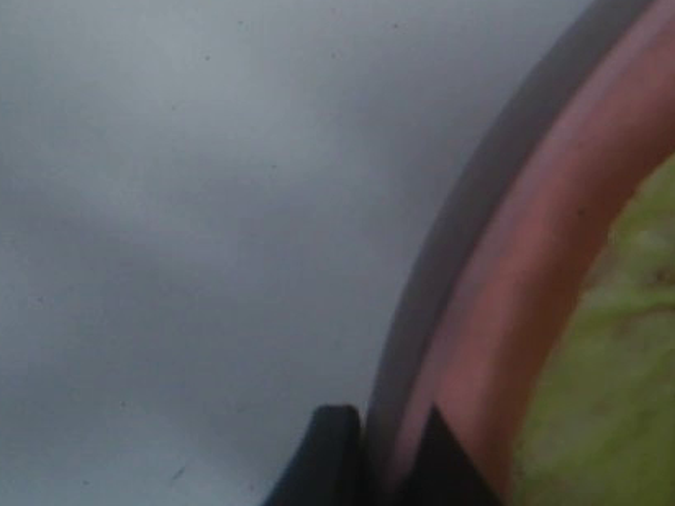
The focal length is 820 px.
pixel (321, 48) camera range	0.212 metres.
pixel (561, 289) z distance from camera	0.115 metres.
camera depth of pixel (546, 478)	0.120 metres.
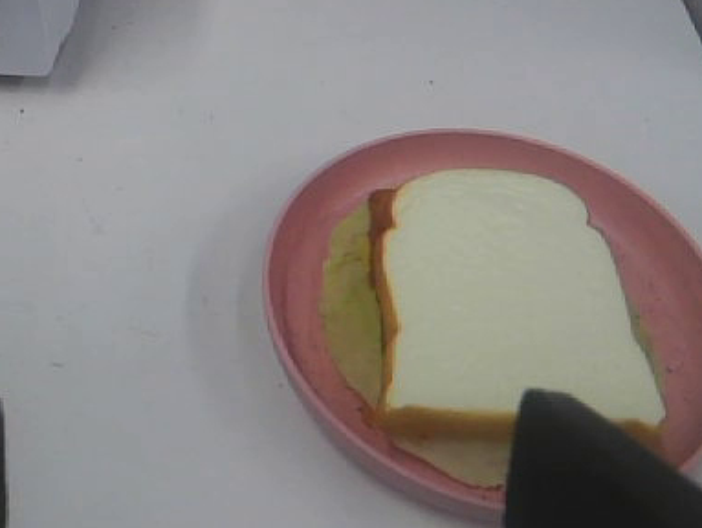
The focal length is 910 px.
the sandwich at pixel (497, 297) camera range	0.392 metres.
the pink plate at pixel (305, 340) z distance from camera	0.412 metres.
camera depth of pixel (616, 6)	0.631 metres.
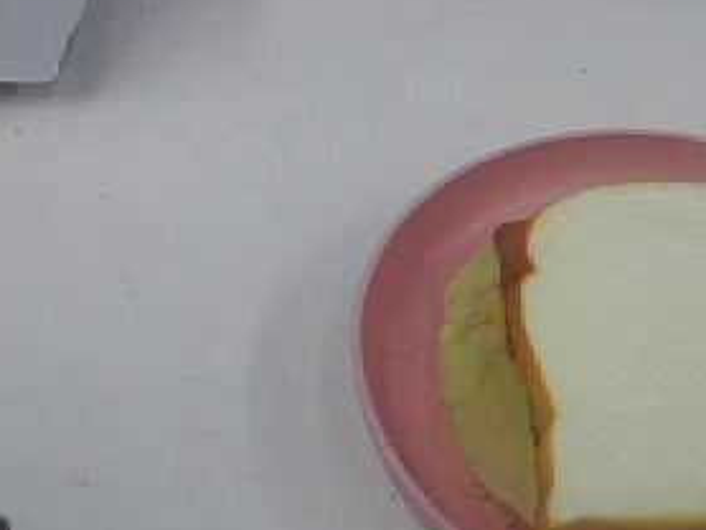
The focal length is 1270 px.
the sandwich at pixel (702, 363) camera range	0.386 metres.
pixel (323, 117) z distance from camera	0.538 metres.
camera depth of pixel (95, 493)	0.413 metres.
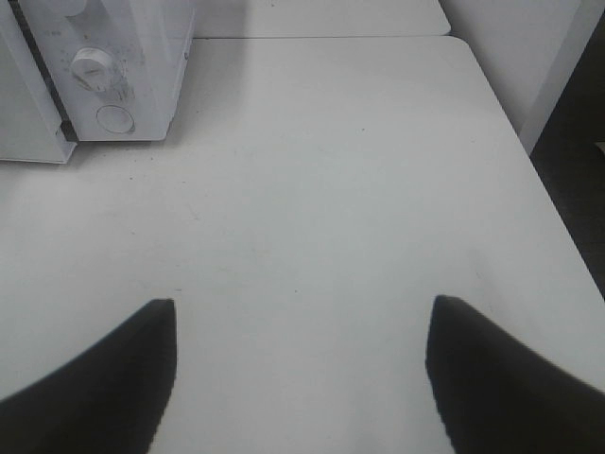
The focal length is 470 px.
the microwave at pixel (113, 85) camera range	0.463 metres.
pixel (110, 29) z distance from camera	0.421 metres.
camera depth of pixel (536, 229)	0.464 metres.
